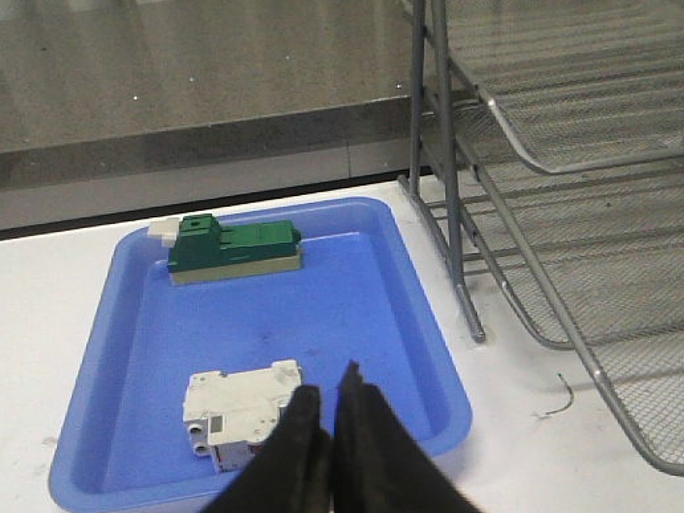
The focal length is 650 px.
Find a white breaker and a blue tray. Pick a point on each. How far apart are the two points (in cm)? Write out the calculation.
White breaker: at (233, 408), depth ≈ 41.1 cm
Blue tray: at (354, 305), depth ≈ 54.4 cm
Offset across the image ≈ 10.0 cm
Depth offset = 54.4 − 41.1 = 13.3 cm
Distance = √(offset across the image² + depth offset²) = √(10.0² + 13.3²) = 16.6 cm
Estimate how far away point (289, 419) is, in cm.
10.6
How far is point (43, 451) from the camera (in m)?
0.449
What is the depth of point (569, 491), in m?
0.384
